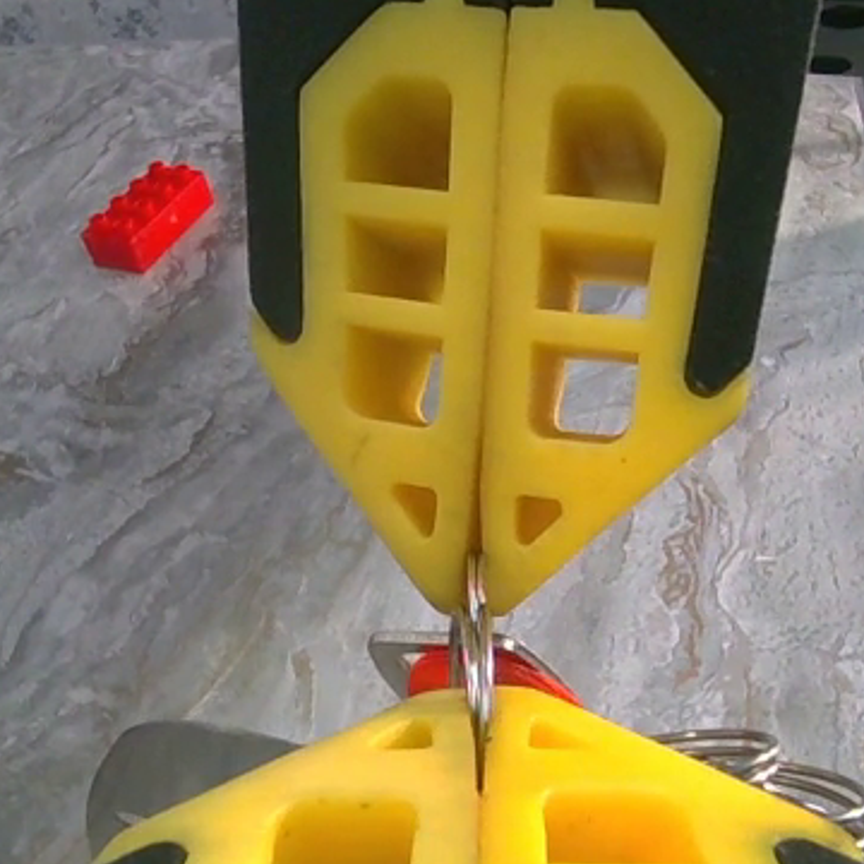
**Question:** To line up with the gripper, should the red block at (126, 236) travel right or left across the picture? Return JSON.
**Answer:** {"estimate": "right"}

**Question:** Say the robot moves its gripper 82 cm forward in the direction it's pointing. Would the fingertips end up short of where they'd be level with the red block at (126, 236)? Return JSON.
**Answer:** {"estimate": false}

